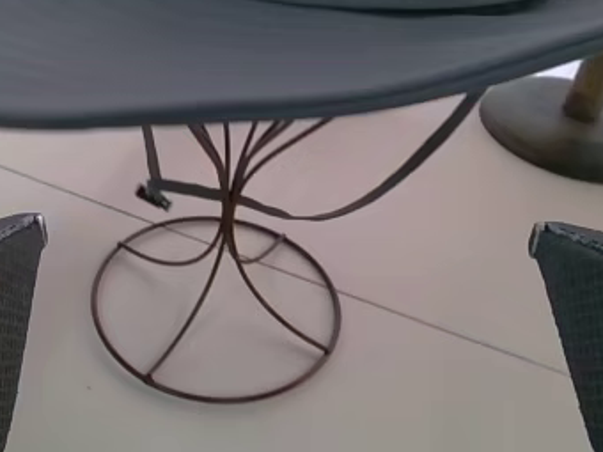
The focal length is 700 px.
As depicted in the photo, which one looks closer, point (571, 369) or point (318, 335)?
point (571, 369)

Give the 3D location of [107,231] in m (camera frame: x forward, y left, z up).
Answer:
(0.417, 0.119, -0.003)

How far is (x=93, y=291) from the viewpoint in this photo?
377mm

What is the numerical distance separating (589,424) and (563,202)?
43.1 centimetres

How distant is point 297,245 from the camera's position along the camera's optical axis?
0.426 m

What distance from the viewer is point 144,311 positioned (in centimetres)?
37.5

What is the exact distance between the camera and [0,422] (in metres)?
0.080

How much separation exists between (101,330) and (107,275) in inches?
1.66

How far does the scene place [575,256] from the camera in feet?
0.331

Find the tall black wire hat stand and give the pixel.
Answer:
[224, 291]

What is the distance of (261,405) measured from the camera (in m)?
0.342

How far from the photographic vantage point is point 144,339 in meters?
0.360

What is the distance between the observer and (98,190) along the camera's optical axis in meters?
0.445

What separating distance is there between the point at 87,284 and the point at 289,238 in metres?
0.126

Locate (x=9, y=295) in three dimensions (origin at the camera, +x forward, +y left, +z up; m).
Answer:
(0.084, 0.036, -0.009)

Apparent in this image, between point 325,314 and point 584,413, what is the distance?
0.296 metres
